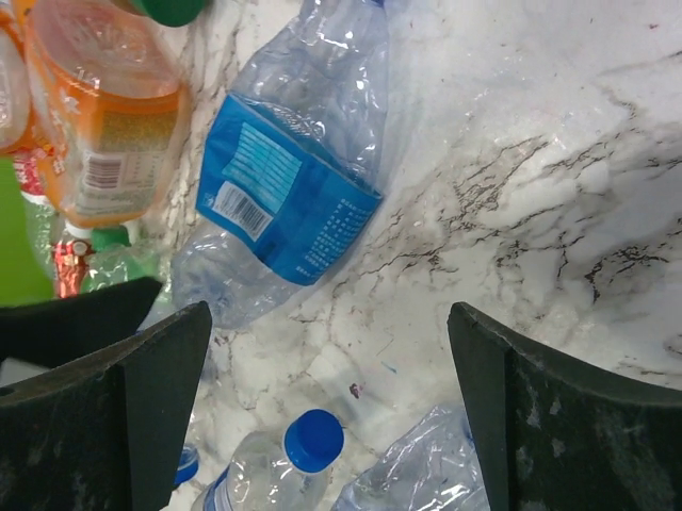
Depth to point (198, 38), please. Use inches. 10.3 in
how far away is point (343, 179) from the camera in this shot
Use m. 0.188 m
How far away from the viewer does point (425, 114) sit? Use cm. 17.2 cm
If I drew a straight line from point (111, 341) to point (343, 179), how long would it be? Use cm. 18.4 cm
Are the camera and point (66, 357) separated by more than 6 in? Yes
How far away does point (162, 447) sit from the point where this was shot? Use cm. 11.1 cm
